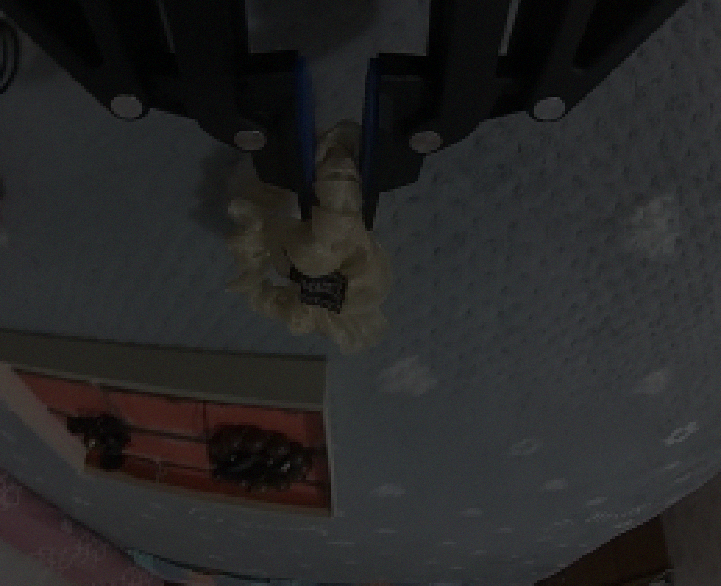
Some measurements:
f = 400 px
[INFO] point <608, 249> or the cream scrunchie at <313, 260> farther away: point <608, 249>
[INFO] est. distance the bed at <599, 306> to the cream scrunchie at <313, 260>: 18cm
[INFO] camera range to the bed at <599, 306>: 20cm
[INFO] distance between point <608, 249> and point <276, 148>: 17cm
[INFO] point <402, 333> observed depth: 23cm
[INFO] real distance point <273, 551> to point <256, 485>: 57cm
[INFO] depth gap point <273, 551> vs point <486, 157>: 59cm
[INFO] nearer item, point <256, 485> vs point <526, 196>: point <526, 196>
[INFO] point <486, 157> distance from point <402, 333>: 11cm
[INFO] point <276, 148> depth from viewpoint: 8cm
